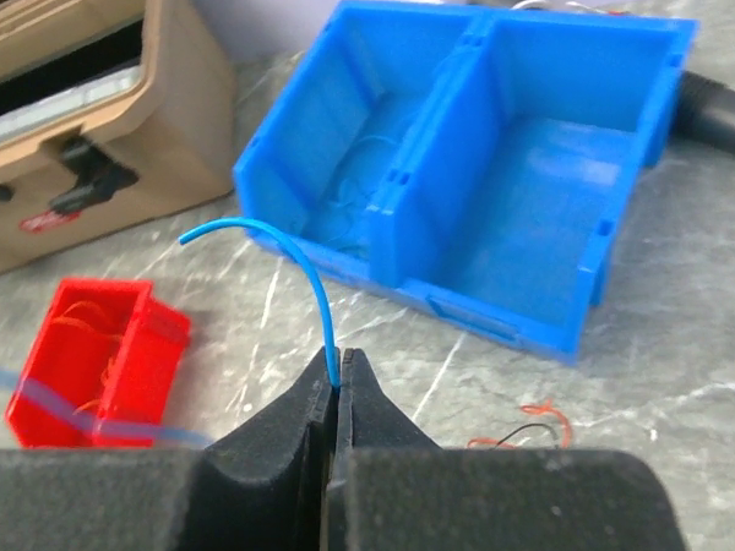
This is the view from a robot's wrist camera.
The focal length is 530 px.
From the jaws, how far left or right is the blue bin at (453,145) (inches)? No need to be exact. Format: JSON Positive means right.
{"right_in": 3}
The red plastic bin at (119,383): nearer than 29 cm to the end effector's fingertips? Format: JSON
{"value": false}
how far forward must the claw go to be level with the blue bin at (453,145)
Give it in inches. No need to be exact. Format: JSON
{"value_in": 11}
